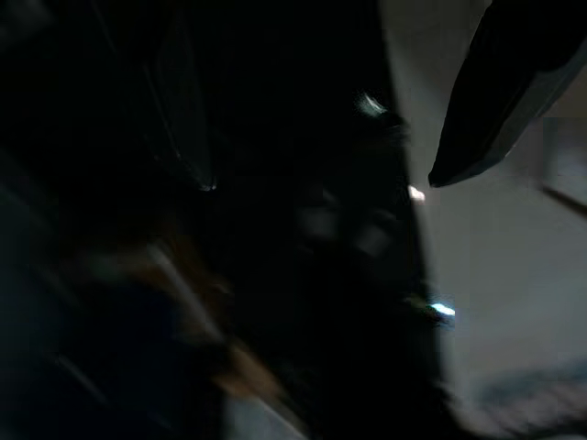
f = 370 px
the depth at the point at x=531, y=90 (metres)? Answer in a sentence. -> Looking through the camera, the point at x=531, y=90 is about 0.070m away.
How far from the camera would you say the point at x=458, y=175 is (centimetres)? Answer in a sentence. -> The point at x=458, y=175 sits 11.6cm from the camera.
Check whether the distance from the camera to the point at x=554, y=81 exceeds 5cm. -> yes
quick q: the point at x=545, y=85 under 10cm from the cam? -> yes
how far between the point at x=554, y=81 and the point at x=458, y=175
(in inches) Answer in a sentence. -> A straight line from the point at x=554, y=81 to the point at x=458, y=175 would be 2.0in long.
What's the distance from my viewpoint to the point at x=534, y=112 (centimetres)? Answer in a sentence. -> The distance between the lens and the point at x=534, y=112 is 7.5cm.
